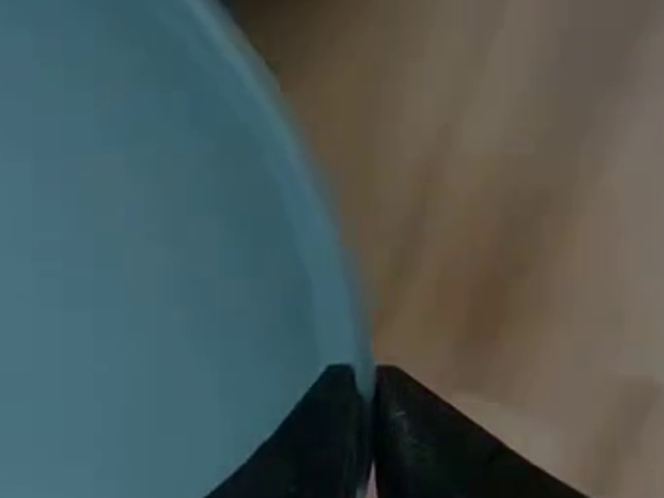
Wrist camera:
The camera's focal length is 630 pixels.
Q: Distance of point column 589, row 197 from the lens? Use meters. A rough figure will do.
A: 0.20
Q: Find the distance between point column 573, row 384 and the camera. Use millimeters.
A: 206
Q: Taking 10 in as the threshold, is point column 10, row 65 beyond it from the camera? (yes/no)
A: no
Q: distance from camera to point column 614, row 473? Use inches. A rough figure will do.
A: 8
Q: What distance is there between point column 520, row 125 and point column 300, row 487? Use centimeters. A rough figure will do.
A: 17
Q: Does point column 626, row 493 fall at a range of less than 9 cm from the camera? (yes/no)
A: no
